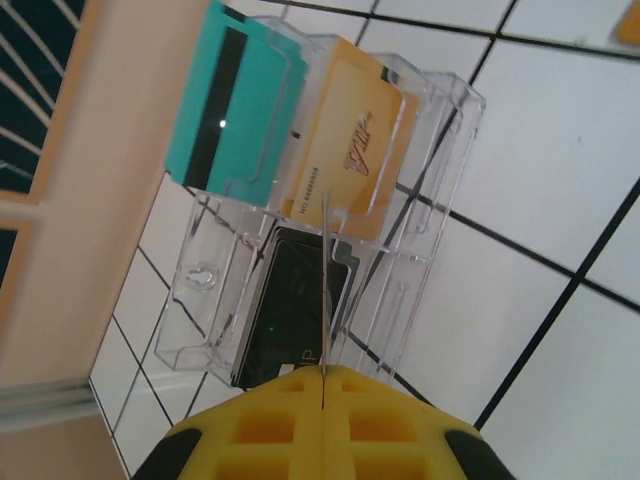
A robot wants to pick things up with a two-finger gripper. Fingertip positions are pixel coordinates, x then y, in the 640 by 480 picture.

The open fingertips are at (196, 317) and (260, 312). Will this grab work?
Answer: No

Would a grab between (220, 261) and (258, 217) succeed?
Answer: No

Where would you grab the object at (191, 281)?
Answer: [[226, 260], [243, 304]]

